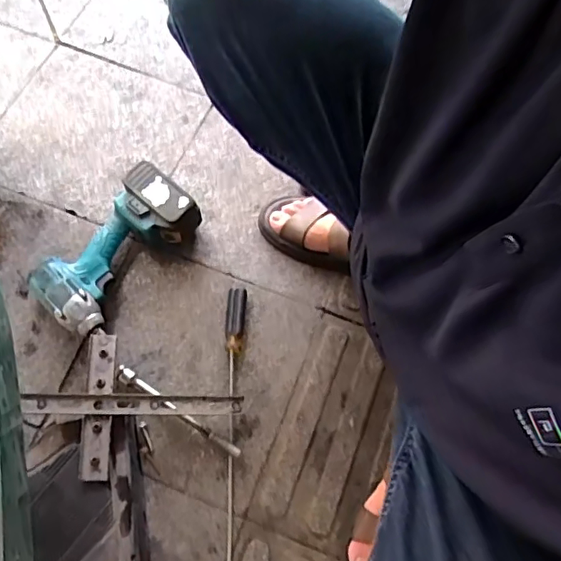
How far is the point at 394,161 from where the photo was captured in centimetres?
34.5

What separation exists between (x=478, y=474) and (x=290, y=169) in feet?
1.168

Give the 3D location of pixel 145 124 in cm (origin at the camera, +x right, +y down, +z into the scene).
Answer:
(-22.3, -25.6, 89.7)

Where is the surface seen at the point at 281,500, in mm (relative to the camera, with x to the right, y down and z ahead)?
(1, 284, 686)

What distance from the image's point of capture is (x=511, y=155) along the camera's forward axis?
25.0 centimetres

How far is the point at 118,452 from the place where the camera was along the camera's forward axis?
66.6 cm

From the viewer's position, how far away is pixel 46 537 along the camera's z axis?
626mm

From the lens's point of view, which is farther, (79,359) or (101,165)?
(101,165)

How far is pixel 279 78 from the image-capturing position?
498 mm

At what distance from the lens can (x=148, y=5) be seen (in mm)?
1020

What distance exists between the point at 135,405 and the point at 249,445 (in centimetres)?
15.9

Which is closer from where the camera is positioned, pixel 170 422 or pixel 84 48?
pixel 170 422

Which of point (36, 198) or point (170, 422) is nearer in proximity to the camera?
point (170, 422)

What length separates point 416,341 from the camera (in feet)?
1.216

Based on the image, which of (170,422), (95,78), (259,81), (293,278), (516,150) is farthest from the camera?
(95,78)

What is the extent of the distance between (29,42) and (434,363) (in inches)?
36.50

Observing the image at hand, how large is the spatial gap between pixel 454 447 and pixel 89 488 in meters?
0.483

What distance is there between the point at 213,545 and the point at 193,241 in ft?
1.389

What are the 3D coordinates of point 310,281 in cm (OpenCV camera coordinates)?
(4.2, 0.3, 79.9)

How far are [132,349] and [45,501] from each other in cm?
22.1

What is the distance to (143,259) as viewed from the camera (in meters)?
0.797

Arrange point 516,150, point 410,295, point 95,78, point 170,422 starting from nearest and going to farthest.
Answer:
point 516,150 → point 410,295 → point 170,422 → point 95,78

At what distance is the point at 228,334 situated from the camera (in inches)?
29.31
